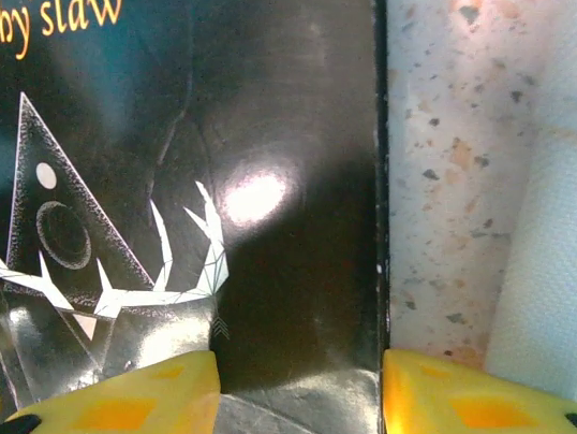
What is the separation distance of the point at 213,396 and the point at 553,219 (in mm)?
74

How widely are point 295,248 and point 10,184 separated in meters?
0.07

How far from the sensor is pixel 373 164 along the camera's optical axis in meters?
0.07

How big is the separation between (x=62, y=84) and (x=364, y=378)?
8.5 cm

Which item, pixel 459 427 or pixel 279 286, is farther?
pixel 279 286

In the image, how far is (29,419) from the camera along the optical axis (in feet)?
0.21

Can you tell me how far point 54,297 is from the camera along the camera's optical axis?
0.11 meters

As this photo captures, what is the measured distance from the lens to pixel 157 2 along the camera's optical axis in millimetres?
74

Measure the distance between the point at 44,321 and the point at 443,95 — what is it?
4.50 inches

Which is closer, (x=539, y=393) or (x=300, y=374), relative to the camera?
(x=539, y=393)

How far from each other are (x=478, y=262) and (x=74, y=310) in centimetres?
9.6

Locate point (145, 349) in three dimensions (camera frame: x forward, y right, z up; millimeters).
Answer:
(103, -35, -33)

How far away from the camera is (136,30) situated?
0.08 meters

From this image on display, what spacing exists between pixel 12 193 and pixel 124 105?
42 millimetres

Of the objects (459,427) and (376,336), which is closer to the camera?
(459,427)

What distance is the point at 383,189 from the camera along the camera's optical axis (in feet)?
0.24

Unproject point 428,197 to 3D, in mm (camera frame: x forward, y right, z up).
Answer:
(77, 26, 4)

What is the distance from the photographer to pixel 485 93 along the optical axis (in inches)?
2.66

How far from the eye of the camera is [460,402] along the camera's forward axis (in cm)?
7.0

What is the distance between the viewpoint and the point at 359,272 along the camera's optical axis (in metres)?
0.08

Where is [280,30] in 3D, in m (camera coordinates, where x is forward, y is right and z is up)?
(0.070, -0.001, 0.031)
